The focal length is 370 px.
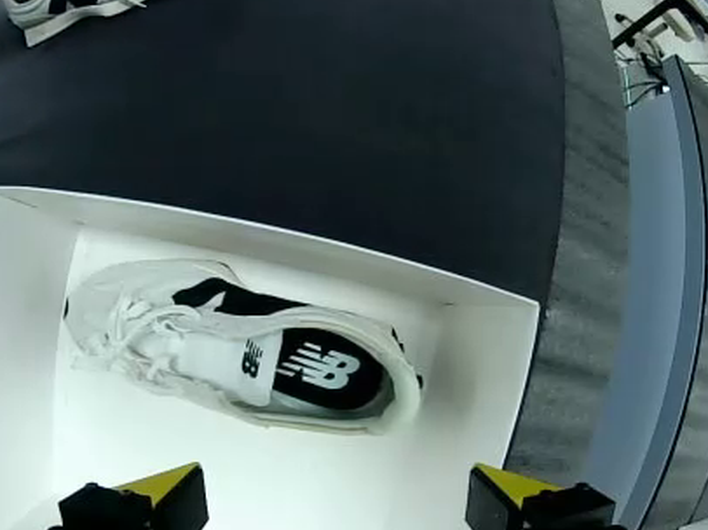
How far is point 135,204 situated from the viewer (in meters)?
0.171

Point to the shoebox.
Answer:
(11,358)

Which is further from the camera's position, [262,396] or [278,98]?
[278,98]

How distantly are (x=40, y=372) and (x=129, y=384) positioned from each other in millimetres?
101

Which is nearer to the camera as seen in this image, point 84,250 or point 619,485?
point 84,250

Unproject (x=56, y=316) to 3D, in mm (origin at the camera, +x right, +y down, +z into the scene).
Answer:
(-291, 36, 273)

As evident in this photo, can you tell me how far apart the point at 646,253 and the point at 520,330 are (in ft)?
1.279

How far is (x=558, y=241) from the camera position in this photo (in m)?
0.360

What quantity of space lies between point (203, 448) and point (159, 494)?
10.29 inches

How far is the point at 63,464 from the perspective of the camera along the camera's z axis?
25.8cm

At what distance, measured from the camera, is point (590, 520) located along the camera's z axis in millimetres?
54

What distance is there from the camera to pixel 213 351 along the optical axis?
216 millimetres

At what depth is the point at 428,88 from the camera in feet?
1.177

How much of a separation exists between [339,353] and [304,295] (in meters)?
0.067

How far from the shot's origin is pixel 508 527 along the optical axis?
0.222 feet

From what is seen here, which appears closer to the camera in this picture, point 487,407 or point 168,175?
point 487,407

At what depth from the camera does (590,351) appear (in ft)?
1.163

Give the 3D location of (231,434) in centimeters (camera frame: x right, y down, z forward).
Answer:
(-11.0, 14.9, 29.0)
